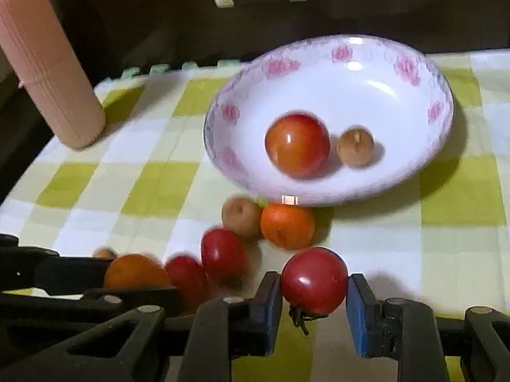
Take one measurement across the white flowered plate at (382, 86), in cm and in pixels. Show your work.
Real size: about 18.2 cm
Opposite edges: (205, 147), (451, 93)
Size in the image = sqrt((451 - 205)^2 + (147 - 93)^2) = 252 px
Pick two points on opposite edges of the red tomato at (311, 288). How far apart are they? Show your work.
Real size: about 2.4 cm
Opposite edges: (302, 309), (329, 250)
Size in the image = sqrt((329 - 302)^2 + (309 - 250)^2) = 65 px
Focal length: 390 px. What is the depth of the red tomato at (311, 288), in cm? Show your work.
Distance = focal length * real size / size in the image = 390 * 2.4 / 65 = 14.4 cm
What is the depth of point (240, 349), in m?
0.10
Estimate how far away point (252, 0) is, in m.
0.33
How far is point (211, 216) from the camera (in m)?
0.27
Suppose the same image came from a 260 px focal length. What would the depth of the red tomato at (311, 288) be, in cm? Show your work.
Distance = focal length * real size / size in the image = 260 * 2.4 / 65 = 9.6 cm
